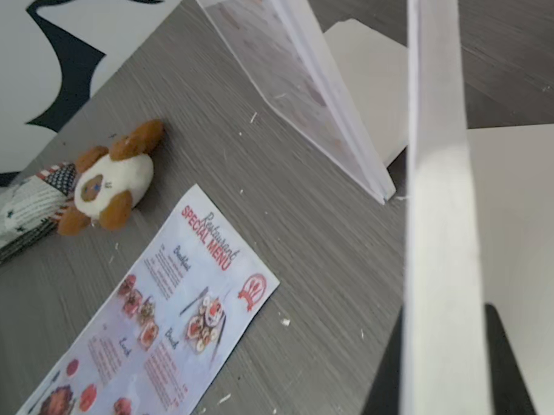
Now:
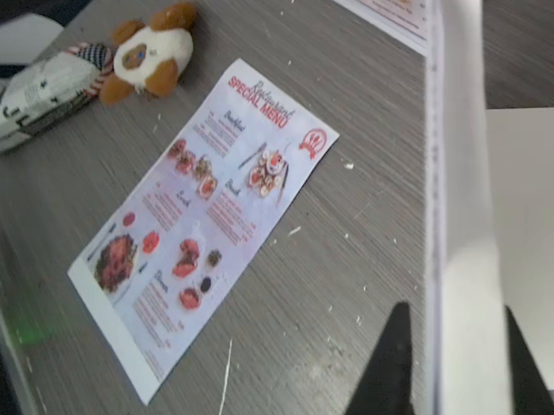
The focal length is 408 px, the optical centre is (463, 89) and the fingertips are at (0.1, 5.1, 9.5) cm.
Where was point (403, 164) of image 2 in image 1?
[340, 325]
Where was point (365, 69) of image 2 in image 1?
[311, 203]
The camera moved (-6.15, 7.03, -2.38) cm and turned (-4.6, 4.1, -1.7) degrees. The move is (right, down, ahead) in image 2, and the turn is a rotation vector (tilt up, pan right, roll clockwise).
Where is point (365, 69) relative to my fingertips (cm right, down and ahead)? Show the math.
Match in image 1: (311, 203)
Lens distortion: small, but non-square pixels can throw off triangulation
Depth by eye ≈ 34.1 cm
Right of the camera = (x - centre x) × depth / focal length = (365 - 463) × 34.1 / 408 = -8.2 cm
Down from the camera = (y - centre y) × depth / focal length = (69 - 89) × 34.1 / 408 = -1.7 cm
Offset = (right, down, depth) - fingertips = (-8.2, -1.7, 34.1) - (0.1, 5.1, 9.5) = (-8.3, -6.8, 24.6) cm
Would closing now pinch that exact spot? no
